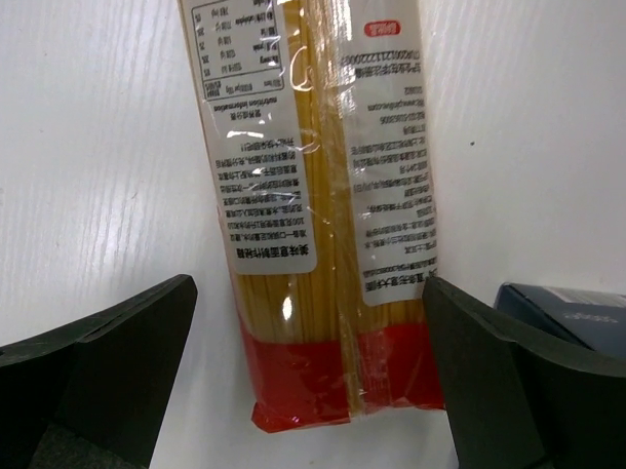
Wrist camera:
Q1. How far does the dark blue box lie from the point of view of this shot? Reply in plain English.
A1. Around 14.7 centimetres.

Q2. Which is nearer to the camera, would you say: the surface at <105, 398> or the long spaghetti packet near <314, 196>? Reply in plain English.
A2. I'd say the surface at <105, 398>.

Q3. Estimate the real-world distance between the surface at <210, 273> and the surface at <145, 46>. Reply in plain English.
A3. About 9.3 centimetres, straight-line.

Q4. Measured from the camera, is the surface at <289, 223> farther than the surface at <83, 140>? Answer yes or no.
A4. no

